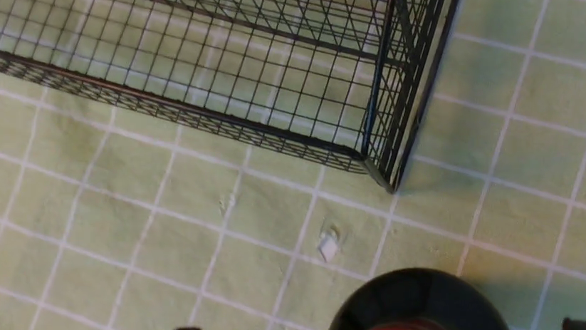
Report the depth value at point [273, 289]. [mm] 391 millimetres
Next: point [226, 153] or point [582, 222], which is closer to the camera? point [582, 222]
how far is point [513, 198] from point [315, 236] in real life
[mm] 120 millimetres
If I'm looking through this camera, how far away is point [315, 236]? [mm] 391 millimetres
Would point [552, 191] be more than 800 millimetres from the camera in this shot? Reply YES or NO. NO
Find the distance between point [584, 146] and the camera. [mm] 361 millimetres
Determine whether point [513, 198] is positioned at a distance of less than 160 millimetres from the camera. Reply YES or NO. NO
